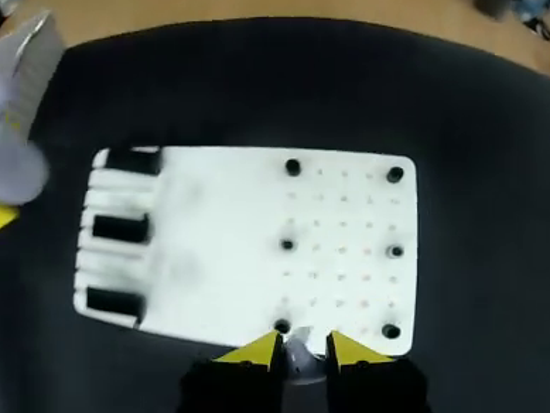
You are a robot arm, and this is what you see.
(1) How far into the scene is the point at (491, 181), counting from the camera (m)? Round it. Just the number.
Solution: 0.22
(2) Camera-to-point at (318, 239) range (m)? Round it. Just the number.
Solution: 0.22
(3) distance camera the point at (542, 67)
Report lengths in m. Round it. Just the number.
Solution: 1.07
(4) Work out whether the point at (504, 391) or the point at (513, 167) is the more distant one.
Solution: point at (513, 167)
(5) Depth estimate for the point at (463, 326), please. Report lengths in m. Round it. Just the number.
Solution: 0.20
